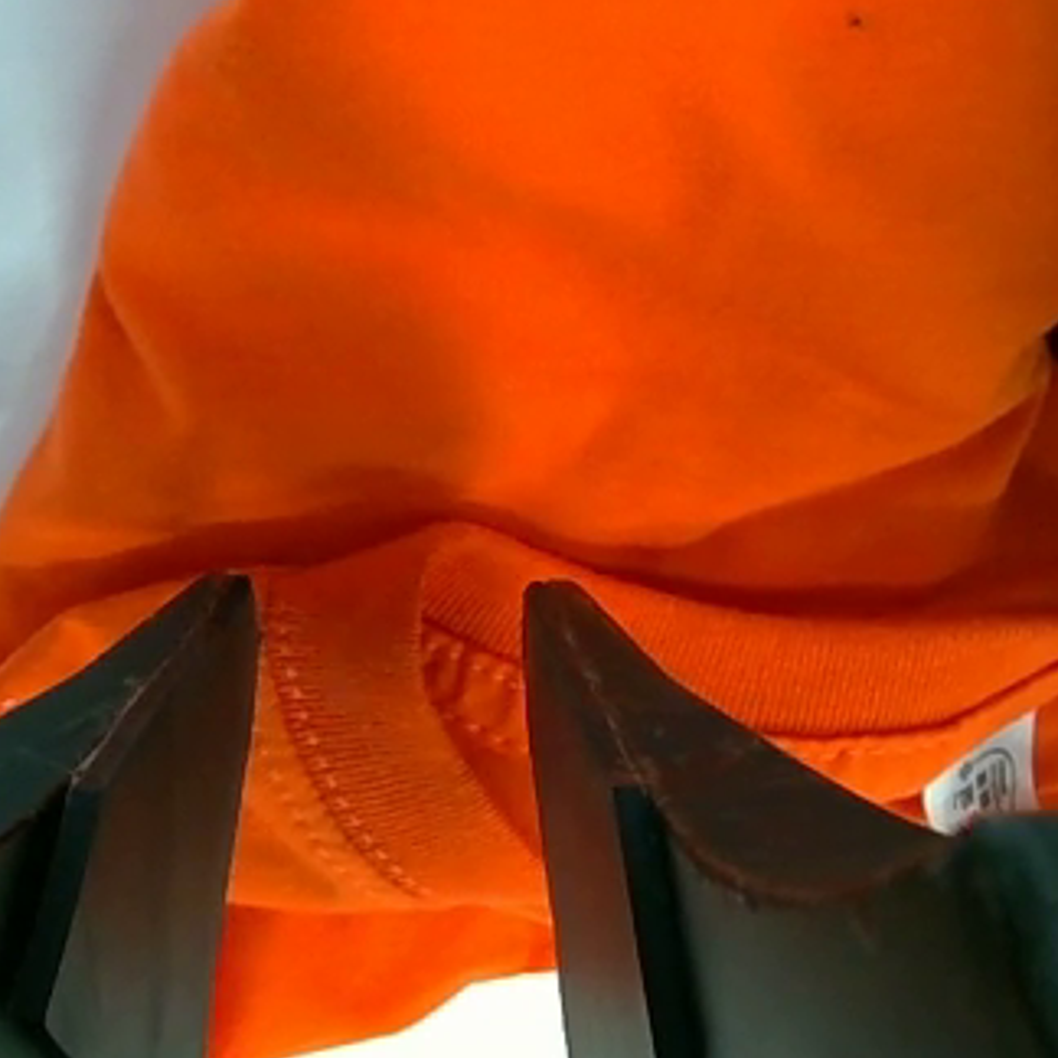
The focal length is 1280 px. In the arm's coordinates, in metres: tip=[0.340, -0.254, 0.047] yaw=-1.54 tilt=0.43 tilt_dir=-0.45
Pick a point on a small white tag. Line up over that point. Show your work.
Small white tag: at (994, 778)
Spot straight below the gripper: (383, 601)
Gap right in the picture ≈ 0.089 m
Gap up in the picture ≈ -0.045 m
Picture right, in the arm's axes = (cos(yaw), sin(yaw)) = (cos(-1.54), sin(-1.54)) = (0.031, -1.000)
Picture up, in the arm's axes = (-sin(yaw), cos(yaw)) = (1.000, 0.031)
Move = gap right × picture right + gap up × picture up = 0.089 × (0.031, -1.000) + (-0.045) × (1.000, 0.031) = (-0.042, -0.090) m
New position = tip + move = (0.340, -0.254) + (-0.042, -0.090) = (0.298, -0.344) m
Distance to move = √((-0.042)² + (-0.090)²) = 0.099 m
Already lined up (within 0.02 m)? 0.099 ≥ 0.02, so no
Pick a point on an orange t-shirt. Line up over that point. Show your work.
Orange t-shirt: at (720, 44)
Spot straight below the gripper: (383, 601)
Gap right in the picture ≈ 0.034 m
Gap up in the picture ≈ 0.062 m
Picture right, in the arm's axes = (cos(yaw), sin(yaw)) = (cos(-1.54), sin(-1.54)) = (0.031, -1.000)
Picture up, in the arm's axes = (-sin(yaw), cos(yaw)) = (1.000, 0.031)
Move = gap right × picture right + gap up × picture up = 0.034 × (0.031, -1.000) + 0.062 × (1.000, 0.031) = (0.063, -0.032) m
New position = tip + move = (0.340, -0.254) + (0.063, -0.032) = (0.403, -0.286) m
Distance to move = √(0.063² + (-0.032)²) = 0.071 m
Already lined up (within 0.02 m)? 0.071 ≥ 0.02, so no
